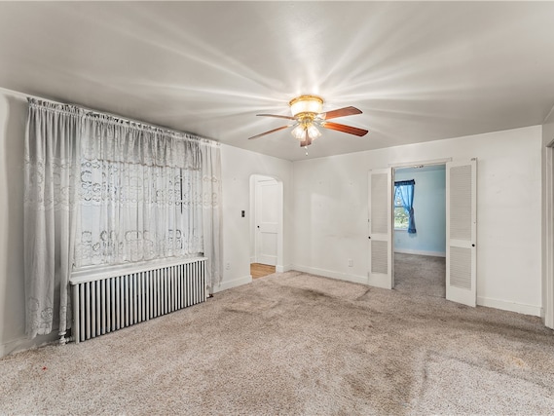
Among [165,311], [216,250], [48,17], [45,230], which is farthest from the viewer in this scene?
[216,250]

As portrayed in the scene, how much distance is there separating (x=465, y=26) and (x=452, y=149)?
291 cm

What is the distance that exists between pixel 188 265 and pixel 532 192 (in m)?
4.61

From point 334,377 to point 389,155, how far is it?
12.0ft

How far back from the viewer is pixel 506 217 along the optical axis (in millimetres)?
3616

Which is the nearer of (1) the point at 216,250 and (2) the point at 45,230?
(2) the point at 45,230

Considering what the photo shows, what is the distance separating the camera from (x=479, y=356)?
2427mm

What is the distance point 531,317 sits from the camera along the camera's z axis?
336cm

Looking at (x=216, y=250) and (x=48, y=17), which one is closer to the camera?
(x=48, y=17)

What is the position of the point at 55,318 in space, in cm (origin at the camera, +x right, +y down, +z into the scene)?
(-220, 109, 269)

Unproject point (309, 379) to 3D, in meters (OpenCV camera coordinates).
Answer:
(0.25, 1.33, 2.09)

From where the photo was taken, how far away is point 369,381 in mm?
2068

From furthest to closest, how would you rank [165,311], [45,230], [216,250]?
[216,250]
[165,311]
[45,230]

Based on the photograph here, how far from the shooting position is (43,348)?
101 inches

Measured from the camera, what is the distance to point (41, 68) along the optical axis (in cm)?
209

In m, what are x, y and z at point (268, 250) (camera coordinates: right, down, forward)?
(-0.21, 1.02, 6.42)

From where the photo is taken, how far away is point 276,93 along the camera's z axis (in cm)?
247

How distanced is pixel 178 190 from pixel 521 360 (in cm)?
405

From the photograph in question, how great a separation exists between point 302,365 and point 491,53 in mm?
2730

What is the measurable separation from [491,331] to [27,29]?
4706 mm

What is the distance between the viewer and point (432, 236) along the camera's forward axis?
303 inches

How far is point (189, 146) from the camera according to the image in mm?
3831

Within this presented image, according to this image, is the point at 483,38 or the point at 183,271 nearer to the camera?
the point at 483,38
